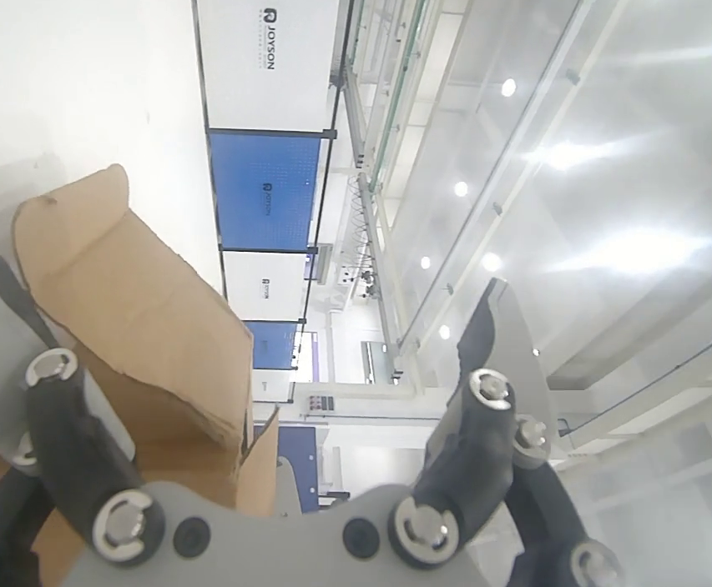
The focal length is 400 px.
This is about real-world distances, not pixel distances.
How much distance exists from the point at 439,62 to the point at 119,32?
21.559ft

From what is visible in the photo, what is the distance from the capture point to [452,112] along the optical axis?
5.84 meters

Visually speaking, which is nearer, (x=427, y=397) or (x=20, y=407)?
(x=20, y=407)

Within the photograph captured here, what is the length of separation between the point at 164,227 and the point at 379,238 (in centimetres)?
678.9

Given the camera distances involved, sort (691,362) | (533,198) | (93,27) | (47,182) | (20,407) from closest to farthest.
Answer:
1. (20,407)
2. (47,182)
3. (93,27)
4. (691,362)
5. (533,198)

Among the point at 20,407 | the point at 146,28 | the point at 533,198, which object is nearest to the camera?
the point at 20,407

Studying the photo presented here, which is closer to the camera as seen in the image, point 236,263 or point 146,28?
point 146,28

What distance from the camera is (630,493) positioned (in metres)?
5.50

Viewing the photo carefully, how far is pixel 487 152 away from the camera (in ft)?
17.43

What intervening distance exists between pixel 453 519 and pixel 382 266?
699.7cm

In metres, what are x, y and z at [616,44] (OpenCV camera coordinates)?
(2.580, -2.450, 4.075)

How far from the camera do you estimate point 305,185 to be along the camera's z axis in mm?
3442

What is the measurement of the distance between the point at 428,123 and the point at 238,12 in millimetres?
4258

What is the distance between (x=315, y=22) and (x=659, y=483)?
6075mm

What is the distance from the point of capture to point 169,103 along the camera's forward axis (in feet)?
0.95

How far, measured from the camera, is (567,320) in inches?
213.01

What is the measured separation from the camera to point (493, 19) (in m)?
4.98

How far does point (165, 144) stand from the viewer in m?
0.29

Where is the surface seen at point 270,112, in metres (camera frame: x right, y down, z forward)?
(-0.637, -1.386, 2.913)

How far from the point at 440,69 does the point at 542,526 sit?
22.169ft

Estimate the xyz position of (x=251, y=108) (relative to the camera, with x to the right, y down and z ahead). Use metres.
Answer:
(-0.781, -1.414, 2.876)

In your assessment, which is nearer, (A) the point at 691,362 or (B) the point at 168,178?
(B) the point at 168,178

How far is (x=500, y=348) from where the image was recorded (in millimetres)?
104
